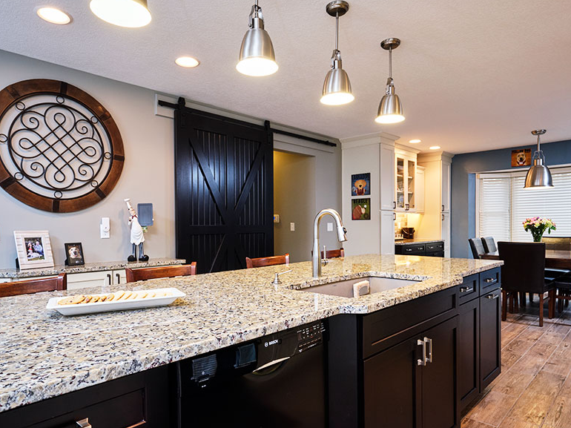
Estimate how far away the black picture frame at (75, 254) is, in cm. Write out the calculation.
Edges: (74, 242), (74, 265)
True size: about 18.6 cm
Size in the image = 265 - 242 = 23 px
Focal length: about 360 px
Distance from the camera = focal length * true size / size in the image = 360 * 18.6 / 23 = 291.1 cm
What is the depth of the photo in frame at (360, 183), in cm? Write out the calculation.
Edges: (360, 173), (360, 196)
True size: about 34.1 cm
Size in the image = 196 - 173 = 23 px
Distance from the camera = focal length * true size / size in the image = 360 * 34.1 / 23 = 533.7 cm
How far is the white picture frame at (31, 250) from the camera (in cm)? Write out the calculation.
Edges: (16, 250), (51, 250)
True size: about 26.8 cm
Size in the image = 51 - 16 = 35 px
Distance from the camera = focal length * true size / size in the image = 360 * 26.8 / 35 = 275.7 cm
